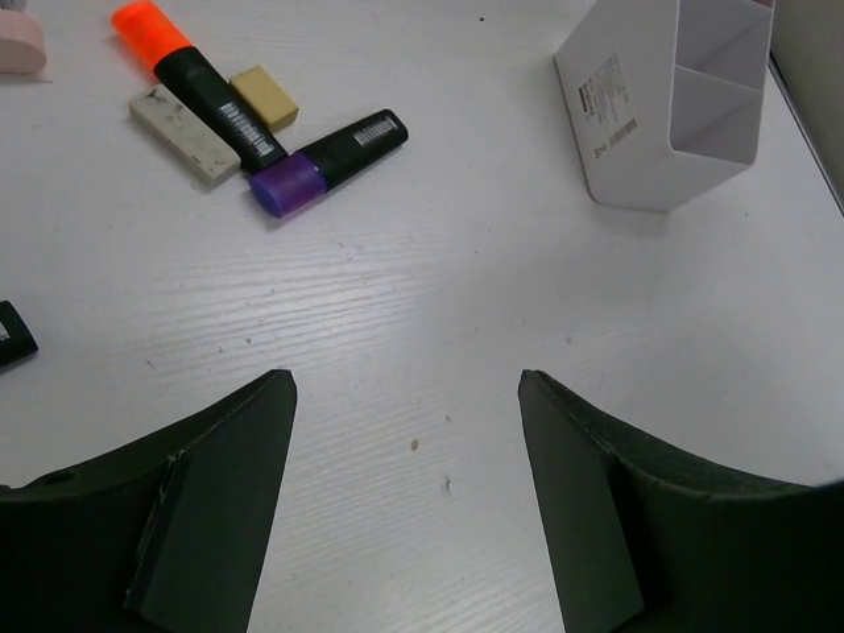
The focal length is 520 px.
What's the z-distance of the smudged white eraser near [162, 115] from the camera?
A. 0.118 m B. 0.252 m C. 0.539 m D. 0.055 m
B
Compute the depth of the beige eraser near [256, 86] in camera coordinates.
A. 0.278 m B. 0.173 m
A
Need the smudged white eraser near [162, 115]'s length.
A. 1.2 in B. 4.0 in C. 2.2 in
C
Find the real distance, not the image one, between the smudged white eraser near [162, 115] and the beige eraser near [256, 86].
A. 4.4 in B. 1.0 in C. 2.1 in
C
